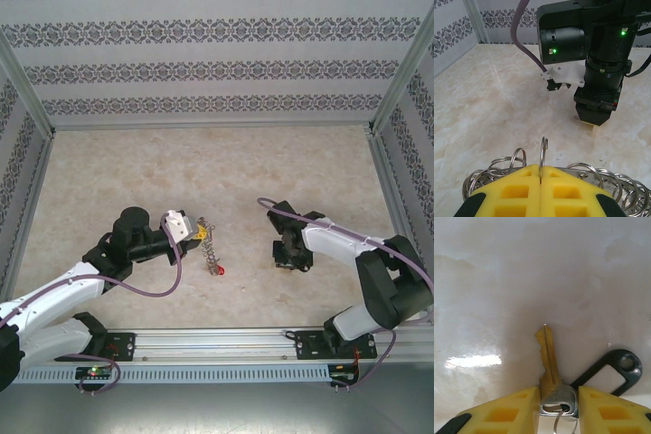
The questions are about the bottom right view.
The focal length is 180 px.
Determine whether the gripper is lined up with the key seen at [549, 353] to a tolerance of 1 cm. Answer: no
